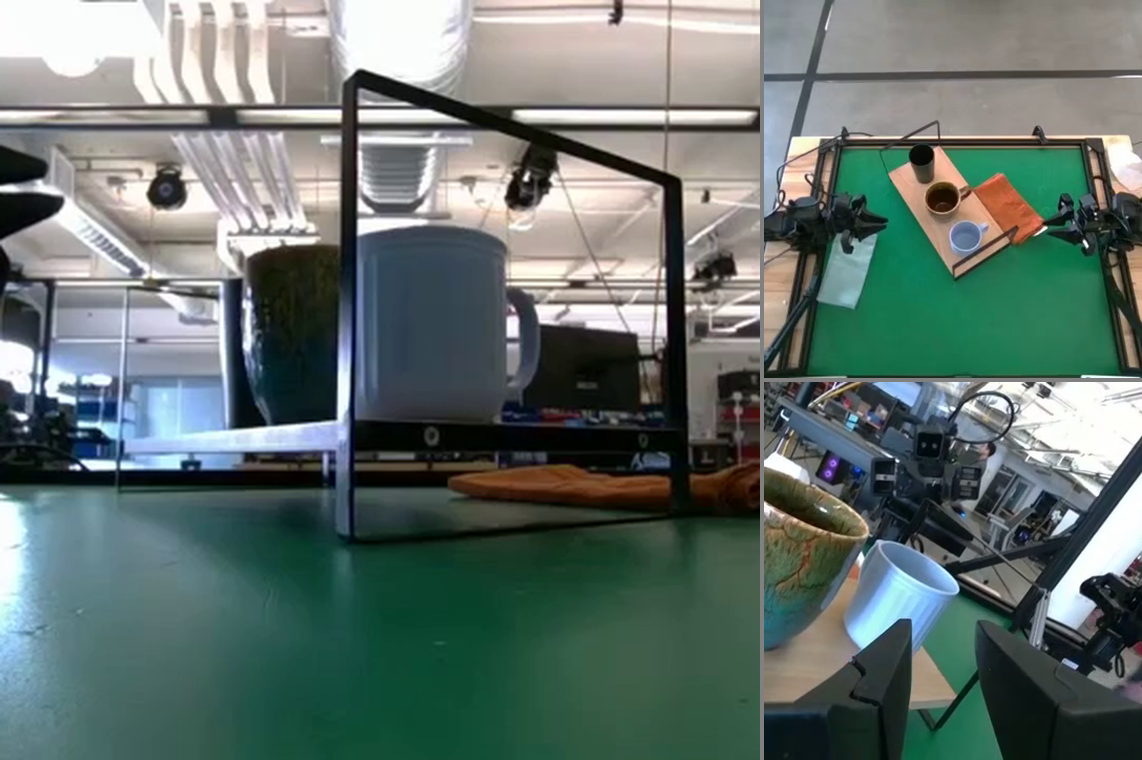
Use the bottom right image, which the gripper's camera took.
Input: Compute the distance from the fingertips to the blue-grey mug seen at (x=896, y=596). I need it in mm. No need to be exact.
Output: 196
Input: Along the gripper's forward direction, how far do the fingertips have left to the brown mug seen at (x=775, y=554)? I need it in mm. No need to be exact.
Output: 110
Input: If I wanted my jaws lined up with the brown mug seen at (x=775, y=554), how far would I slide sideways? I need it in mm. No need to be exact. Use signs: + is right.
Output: -99
